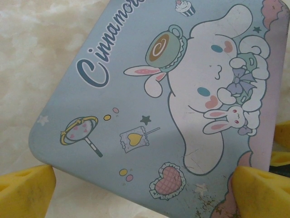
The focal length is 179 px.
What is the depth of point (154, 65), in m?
0.114
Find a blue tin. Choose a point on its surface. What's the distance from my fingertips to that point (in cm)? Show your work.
Where the fingertips would meet: pixel (143, 175), depth ≈ 9.4 cm
Blue tin: pixel (113, 136), depth ≈ 10.0 cm
Ahead = object depth − fingertip depth = 10.0 − 9.4 = 0.6 cm
Right of the fingertips ≈ -1.7 cm
Down from the fingertips ≈ -2.0 cm
Total distance = √(ahead² + right² + down²) = √(0.6² + (-1.7)² + (-2.0)²) = 2.7 cm
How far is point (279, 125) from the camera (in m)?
0.170
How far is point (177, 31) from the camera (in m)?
0.123
